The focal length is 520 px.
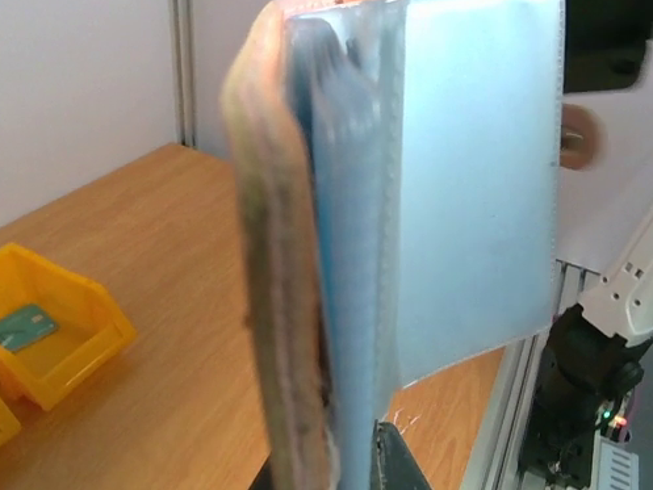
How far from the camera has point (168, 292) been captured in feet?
2.20

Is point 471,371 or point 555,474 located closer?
point 555,474

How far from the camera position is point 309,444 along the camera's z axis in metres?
0.07

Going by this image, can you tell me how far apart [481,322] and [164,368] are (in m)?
0.50

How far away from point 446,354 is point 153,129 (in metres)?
0.92

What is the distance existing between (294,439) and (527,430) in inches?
21.77

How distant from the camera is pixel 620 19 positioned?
168mm

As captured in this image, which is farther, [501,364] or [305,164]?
[501,364]

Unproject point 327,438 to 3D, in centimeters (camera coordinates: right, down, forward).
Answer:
(0.0, 2.6, 6.8)

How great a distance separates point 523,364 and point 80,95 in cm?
74.2

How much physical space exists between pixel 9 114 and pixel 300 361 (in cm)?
78.4

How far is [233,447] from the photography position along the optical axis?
50.1cm

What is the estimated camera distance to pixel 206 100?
0.98 m

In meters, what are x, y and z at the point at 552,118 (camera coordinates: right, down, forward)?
(0.054, -0.030, 0.123)

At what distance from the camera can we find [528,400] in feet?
1.93

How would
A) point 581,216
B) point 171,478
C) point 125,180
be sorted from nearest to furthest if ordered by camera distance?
point 171,478, point 581,216, point 125,180

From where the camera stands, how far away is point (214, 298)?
66.8 centimetres

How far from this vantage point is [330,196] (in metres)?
0.07

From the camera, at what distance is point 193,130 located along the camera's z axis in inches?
40.28

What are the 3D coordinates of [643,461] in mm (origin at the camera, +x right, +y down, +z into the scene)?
(340, 233, 531)

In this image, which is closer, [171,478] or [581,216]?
[171,478]

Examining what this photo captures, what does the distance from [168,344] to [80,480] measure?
17.4 centimetres

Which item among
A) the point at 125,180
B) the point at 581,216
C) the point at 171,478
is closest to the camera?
the point at 171,478
